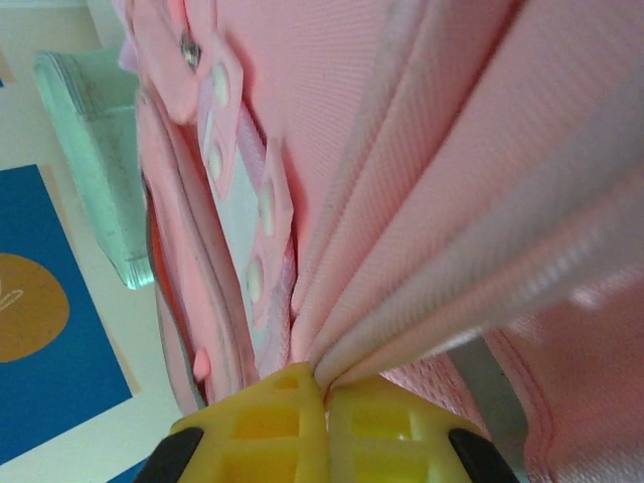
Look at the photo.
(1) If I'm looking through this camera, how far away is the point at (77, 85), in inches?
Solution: about 13.7 inches
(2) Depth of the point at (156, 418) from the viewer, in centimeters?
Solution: about 71.3 centimeters
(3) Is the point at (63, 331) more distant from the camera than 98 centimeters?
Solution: no
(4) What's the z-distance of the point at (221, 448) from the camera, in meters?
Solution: about 0.059 meters
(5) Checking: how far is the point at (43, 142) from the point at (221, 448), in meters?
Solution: about 0.669 meters
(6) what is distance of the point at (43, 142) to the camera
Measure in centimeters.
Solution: about 57.3 centimeters
